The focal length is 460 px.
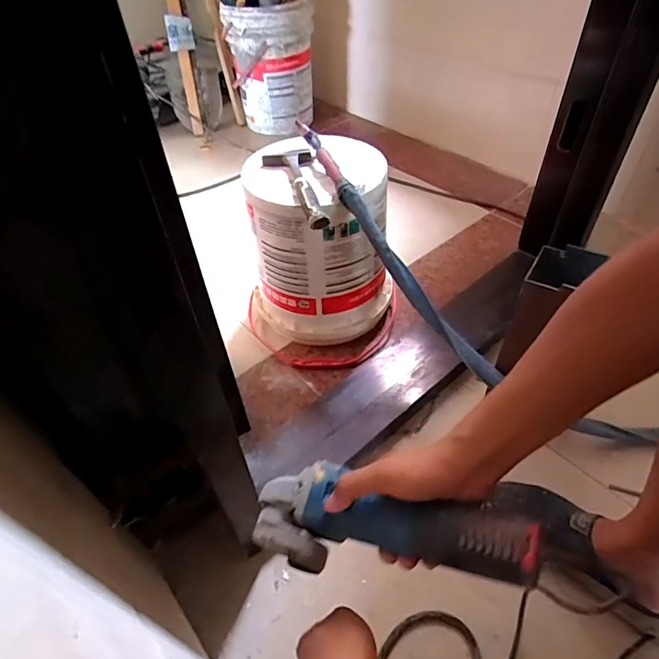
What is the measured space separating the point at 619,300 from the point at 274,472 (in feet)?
1.915

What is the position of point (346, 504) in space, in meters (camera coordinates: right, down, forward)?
(0.015, 0.159, 0.417)

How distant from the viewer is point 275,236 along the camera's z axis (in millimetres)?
844

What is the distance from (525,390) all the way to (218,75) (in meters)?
1.825

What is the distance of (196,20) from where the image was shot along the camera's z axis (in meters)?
2.069

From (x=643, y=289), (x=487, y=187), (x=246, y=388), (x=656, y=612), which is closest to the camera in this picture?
(x=643, y=289)

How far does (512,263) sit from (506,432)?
29.96 inches

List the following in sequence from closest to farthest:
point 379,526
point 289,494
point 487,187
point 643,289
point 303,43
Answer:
point 643,289 < point 379,526 < point 289,494 < point 487,187 < point 303,43

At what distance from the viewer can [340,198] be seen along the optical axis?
778mm

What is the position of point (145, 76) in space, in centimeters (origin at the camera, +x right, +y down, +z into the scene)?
(-73.0, -100.6, 182.5)

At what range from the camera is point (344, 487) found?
0.412 meters

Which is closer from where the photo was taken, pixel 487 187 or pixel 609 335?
pixel 609 335

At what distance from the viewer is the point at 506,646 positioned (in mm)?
628

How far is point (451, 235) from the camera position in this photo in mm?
1291

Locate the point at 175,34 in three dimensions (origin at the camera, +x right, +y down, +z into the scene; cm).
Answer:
(-54.5, -104.9, 163.1)

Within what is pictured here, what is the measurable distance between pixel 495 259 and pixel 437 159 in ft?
1.632

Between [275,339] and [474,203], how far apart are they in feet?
2.423

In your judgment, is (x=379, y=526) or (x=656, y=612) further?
(x=656, y=612)

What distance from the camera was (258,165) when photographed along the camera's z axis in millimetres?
895

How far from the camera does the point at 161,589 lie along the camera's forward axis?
68.4 centimetres

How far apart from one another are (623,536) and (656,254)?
0.440m

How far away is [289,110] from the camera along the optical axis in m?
1.708

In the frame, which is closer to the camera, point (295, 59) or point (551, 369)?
point (551, 369)
